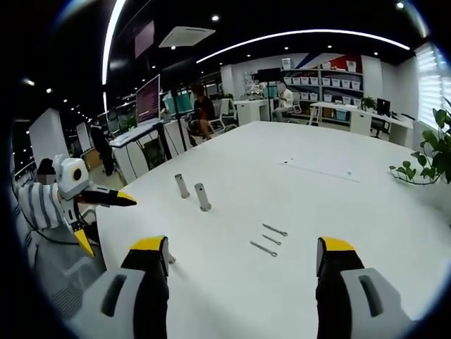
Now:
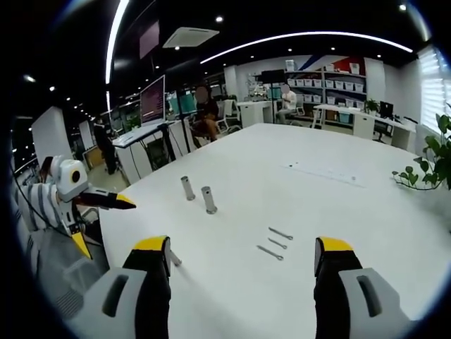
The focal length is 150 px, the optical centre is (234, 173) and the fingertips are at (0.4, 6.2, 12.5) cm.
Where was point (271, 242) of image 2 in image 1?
[266, 238]
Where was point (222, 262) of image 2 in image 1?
[216, 259]
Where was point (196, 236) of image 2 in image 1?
[191, 233]
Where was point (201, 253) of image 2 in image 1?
[196, 251]
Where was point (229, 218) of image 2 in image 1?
[223, 215]
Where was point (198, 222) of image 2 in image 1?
[192, 220]
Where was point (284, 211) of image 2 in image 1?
[278, 207]
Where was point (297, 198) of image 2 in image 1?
[292, 194]
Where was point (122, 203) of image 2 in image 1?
[123, 200]
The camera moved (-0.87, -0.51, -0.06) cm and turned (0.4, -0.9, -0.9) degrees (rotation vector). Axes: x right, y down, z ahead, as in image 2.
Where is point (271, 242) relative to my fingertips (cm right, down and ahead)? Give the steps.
In image 1: (266, 238)
Lens distortion: small
Without the rotation = (266, 238) rotated by (-0.4, 0.9, 0.9) degrees = (268, 240)
Disparity in x = 268 - 271 = -3 px, too small to triangulate
Estimated depth ~ 24.8 cm
Right of the camera ~ 6.8 cm
Down from the camera ~ 12.6 cm
Offset = (right, down, depth) - fingertips = (6.8, 12.6, 24.8) - (0.4, 6.2, 12.5) = (6.4, 6.4, 12.3) cm
Would the fingertips close on that exact spot? no
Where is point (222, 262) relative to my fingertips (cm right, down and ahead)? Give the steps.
In image 1: (216, 259)
Lens distortion: too large to triangulate
Estimated depth ~ 22.3 cm
Right of the camera ~ -2.1 cm
Down from the camera ~ 15.2 cm
Offset = (right, down, depth) - fingertips = (-2.1, 15.2, 22.3) - (0.4, 6.2, 12.5) = (-2.5, 9.0, 9.8) cm
Would the fingertips close on that exact spot? no
